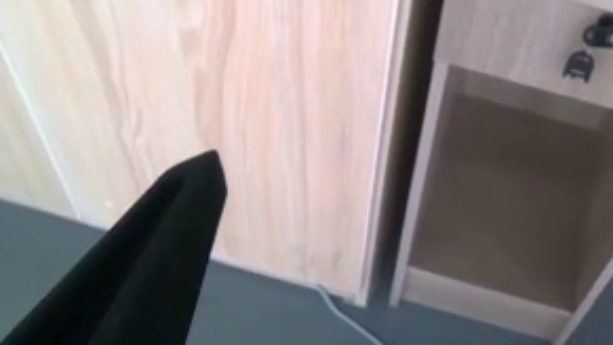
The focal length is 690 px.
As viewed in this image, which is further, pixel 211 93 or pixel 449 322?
pixel 449 322

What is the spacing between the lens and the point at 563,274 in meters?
1.02

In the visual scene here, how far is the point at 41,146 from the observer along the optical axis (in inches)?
39.68

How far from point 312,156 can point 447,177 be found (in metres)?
0.37

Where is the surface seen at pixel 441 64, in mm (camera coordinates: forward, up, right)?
(697, 109, 136)

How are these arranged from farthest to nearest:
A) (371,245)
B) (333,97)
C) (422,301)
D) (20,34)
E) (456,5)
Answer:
(422,301), (371,245), (20,34), (333,97), (456,5)

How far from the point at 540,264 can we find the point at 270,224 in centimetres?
41.6

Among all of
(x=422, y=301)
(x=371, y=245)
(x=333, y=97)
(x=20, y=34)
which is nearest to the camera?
(x=333, y=97)

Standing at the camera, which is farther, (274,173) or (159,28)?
(274,173)

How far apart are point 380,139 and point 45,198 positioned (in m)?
0.59

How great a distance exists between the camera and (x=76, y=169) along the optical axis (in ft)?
3.31

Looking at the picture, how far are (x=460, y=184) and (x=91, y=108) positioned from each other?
1.843ft

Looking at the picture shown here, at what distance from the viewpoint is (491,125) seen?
1.20 m

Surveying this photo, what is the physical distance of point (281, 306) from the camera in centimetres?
112.3

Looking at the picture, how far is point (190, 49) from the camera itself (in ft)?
2.50

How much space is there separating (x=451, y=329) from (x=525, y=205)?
23.5cm

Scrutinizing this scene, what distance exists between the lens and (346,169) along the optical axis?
82.4 centimetres

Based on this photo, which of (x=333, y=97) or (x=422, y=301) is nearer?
(x=333, y=97)

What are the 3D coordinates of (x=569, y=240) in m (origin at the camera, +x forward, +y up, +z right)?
(1.053, -0.109, 0.415)

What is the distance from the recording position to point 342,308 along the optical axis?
111.9 cm

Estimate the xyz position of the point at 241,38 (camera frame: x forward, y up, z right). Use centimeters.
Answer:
(72.3, 13.3, -6.3)

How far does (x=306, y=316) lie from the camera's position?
1111 millimetres

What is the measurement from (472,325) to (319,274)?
0.28 meters
